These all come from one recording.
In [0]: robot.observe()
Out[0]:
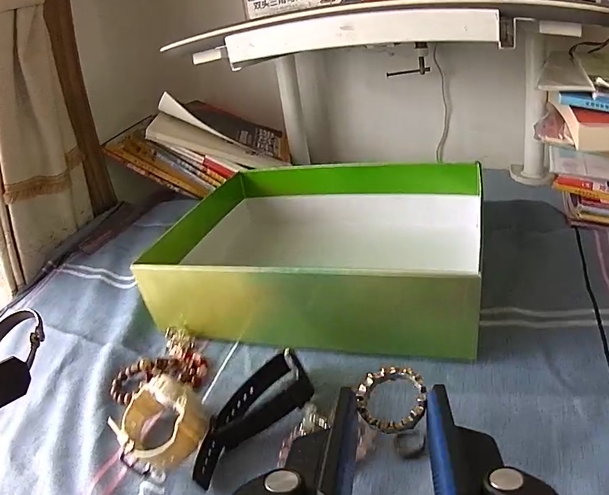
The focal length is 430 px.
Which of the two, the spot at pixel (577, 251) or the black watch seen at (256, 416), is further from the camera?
The spot at pixel (577, 251)
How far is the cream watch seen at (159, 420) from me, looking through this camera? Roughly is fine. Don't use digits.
Two hundred eighty-five millimetres
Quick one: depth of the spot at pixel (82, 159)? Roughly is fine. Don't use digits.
Five hundred ninety millimetres
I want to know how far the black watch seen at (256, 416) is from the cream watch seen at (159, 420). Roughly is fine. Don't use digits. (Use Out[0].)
Eighty-eight millimetres
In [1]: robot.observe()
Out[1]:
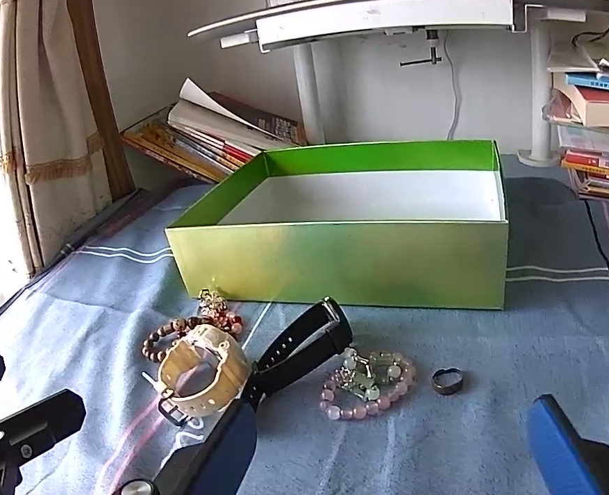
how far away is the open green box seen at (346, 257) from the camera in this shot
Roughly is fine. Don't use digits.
Three hundred seven millimetres
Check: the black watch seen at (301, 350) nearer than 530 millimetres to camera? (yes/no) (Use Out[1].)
Yes
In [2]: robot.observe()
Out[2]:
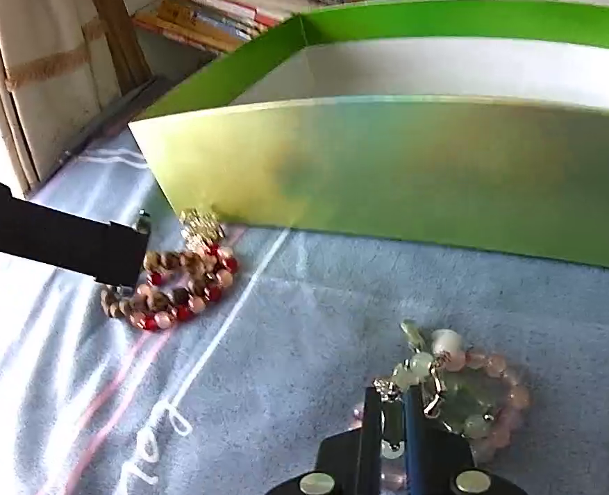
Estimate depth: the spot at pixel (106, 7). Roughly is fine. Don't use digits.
Four hundred fifty-four millimetres
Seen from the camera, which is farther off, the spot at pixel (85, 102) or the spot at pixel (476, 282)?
The spot at pixel (85, 102)
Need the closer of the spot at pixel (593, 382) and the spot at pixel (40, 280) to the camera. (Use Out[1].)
The spot at pixel (593, 382)
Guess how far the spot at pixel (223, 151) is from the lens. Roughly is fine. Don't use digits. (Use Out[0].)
Five hundred eighty millimetres
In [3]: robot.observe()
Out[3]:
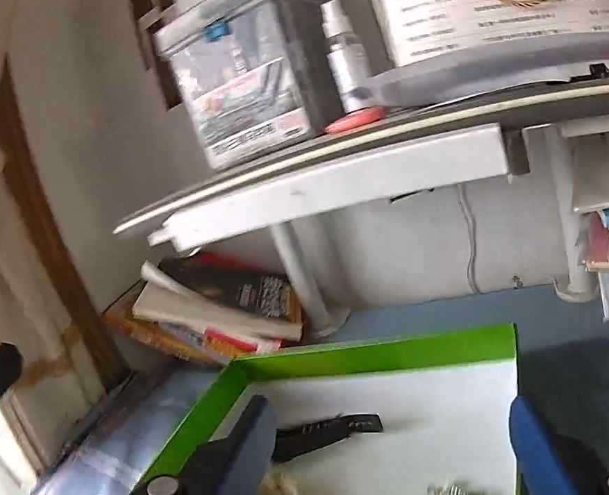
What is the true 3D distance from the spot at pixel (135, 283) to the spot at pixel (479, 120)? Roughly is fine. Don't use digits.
Six hundred twenty-four millimetres
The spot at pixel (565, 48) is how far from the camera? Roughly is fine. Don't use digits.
Two hundred eight millimetres
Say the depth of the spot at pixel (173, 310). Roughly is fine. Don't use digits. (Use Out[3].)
Five hundred twenty-two millimetres
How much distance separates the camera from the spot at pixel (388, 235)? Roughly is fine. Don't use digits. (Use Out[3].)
Five hundred sixty-five millimetres
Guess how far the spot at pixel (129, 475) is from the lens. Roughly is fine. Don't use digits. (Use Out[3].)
Four hundred nine millimetres
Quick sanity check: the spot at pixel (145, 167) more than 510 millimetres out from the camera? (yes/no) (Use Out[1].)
Yes
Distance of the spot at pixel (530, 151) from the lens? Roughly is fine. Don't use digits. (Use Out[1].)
Five hundred eighty-one millimetres
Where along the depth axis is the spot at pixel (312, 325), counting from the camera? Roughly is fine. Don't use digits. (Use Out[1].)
Two hundred ninety-four millimetres
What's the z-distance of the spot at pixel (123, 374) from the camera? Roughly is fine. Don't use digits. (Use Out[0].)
Three hundred twenty-five millimetres
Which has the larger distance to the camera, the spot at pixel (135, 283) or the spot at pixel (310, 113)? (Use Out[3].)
The spot at pixel (135, 283)
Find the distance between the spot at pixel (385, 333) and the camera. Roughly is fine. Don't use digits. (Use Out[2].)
One hundred sixty-one millimetres
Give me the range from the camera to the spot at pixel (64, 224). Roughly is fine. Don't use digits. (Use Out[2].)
One hundred twenty-five millimetres
